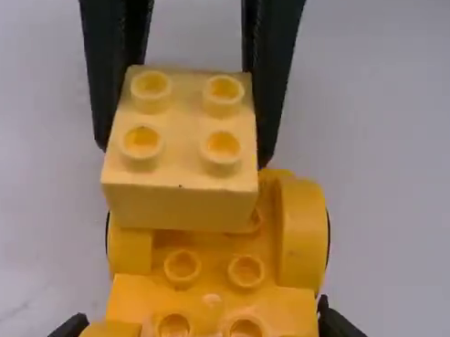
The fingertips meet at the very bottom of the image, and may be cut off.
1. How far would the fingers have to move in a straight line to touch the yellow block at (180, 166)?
around 5 centimetres
